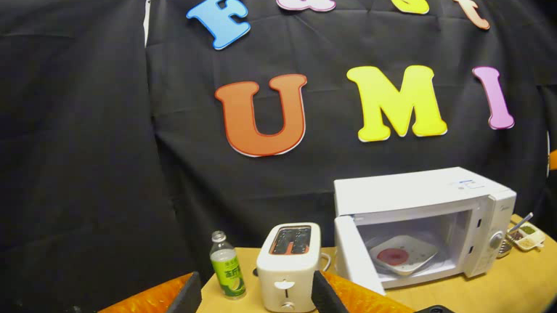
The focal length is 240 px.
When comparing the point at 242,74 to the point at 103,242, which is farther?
the point at 242,74

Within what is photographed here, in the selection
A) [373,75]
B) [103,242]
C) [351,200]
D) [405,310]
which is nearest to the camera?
[405,310]

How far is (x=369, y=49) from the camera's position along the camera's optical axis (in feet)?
2.276

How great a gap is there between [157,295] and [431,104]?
0.893 meters

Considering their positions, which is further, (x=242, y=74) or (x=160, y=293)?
(x=242, y=74)

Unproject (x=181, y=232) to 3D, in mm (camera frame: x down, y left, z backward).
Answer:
(311, 354, -754)

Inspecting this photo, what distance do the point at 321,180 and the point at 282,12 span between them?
2.310 ft

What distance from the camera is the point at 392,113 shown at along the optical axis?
69.7 centimetres

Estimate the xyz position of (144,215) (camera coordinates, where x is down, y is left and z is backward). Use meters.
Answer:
(0.211, 0.435, -0.642)

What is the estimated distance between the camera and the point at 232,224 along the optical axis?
769mm

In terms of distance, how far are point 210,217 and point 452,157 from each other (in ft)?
3.014

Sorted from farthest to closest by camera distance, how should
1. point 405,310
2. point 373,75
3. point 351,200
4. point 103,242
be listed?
point 373,75 → point 103,242 → point 351,200 → point 405,310

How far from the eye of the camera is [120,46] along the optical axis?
584mm

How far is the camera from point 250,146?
2.429 ft

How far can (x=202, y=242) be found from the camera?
778 millimetres

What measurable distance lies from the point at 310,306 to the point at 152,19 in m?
1.238

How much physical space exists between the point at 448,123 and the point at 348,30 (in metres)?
0.515

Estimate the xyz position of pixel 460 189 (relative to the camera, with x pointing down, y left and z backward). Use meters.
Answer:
(0.070, -0.391, -0.377)

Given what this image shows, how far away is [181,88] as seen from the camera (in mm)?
738

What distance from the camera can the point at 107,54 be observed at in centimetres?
54.3

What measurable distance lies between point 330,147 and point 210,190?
1.413 feet

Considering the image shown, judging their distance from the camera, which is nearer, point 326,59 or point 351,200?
point 351,200

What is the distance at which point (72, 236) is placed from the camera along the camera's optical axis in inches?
16.86
